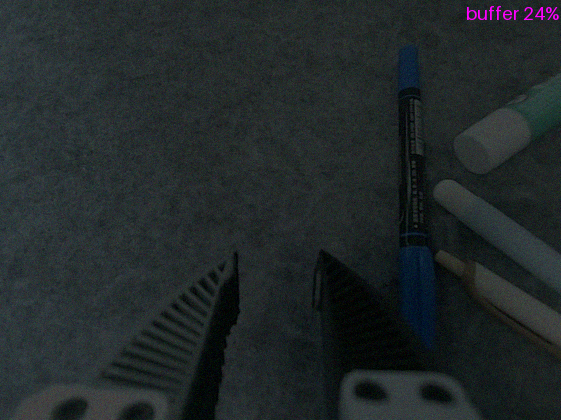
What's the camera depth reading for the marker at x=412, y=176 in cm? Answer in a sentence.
The marker at x=412, y=176 sits about 16.4 cm away.
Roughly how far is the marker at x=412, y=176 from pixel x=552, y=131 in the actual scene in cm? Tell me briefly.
approx 6.9 cm
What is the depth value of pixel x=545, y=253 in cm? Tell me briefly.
14.8 cm or so.
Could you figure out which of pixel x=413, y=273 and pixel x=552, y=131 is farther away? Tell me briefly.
Pixel x=552, y=131, by depth.
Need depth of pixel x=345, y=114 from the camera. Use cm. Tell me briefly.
Depth: 18.7 cm.
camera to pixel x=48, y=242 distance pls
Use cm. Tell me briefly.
Around 18.0 cm.
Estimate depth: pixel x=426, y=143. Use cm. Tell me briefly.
17.9 cm or so.
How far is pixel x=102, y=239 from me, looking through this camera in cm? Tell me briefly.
Maybe 17.8 cm.
